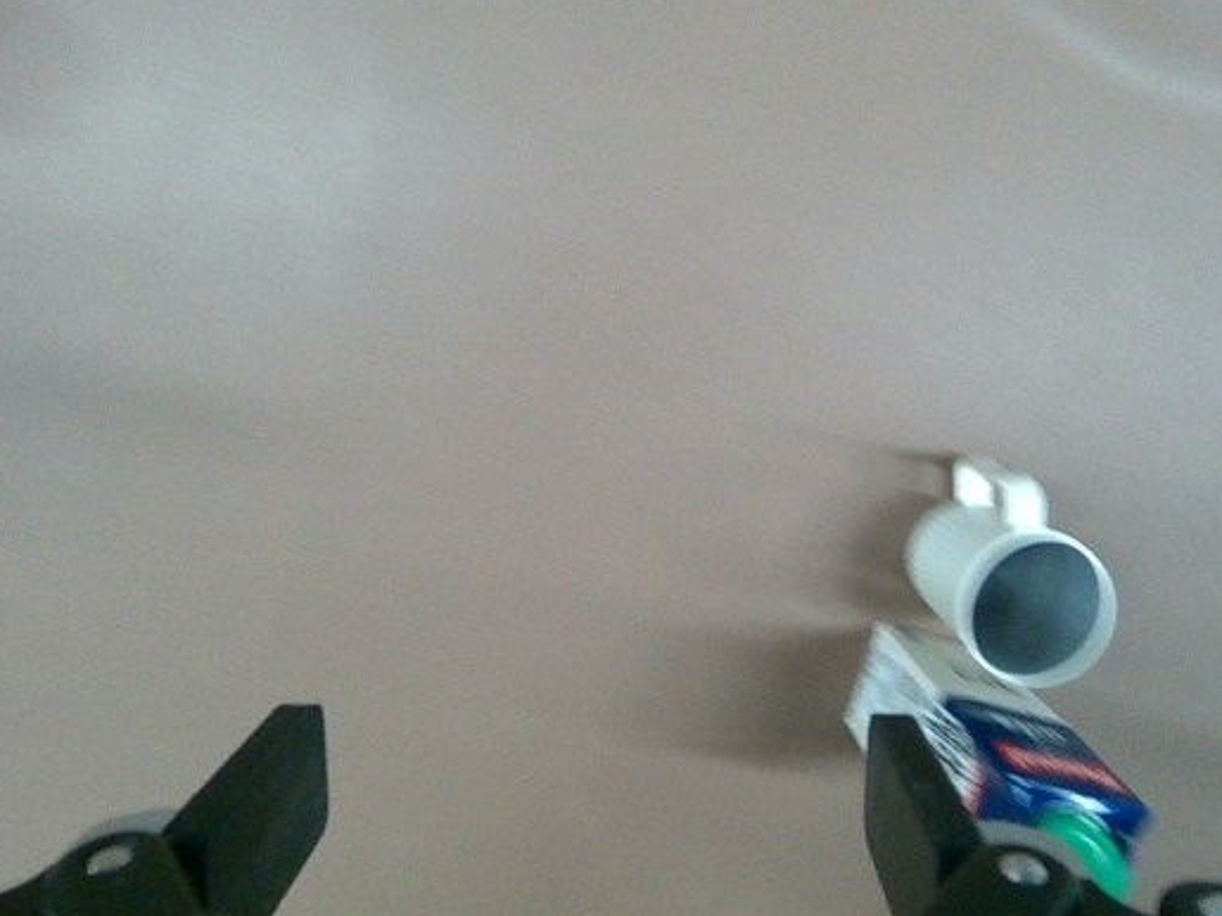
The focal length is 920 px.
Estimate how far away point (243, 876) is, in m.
0.12
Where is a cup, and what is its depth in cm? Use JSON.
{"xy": [1019, 589], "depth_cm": 54.4}
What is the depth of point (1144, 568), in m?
0.58
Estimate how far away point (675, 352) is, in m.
0.56
